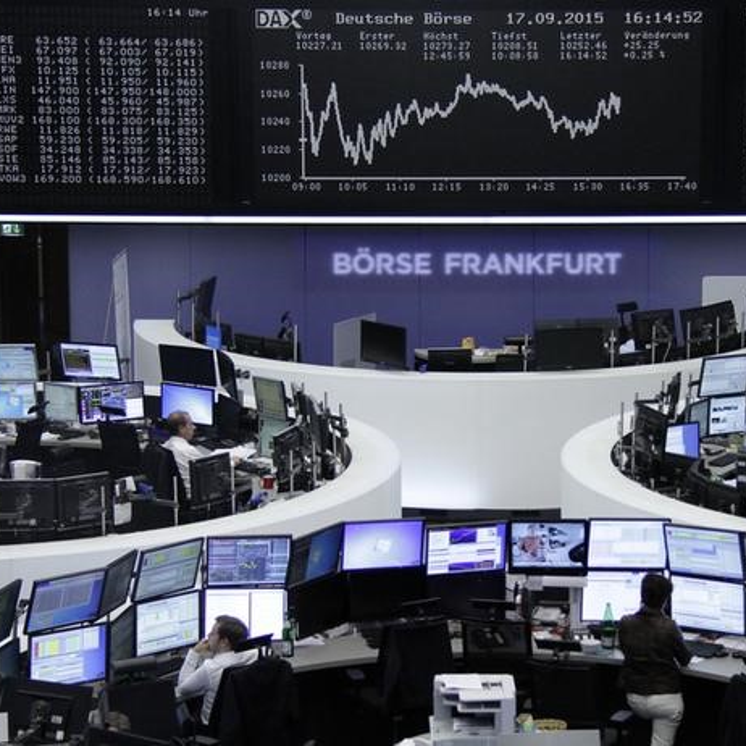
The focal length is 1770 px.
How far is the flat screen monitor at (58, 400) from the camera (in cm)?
1357.0
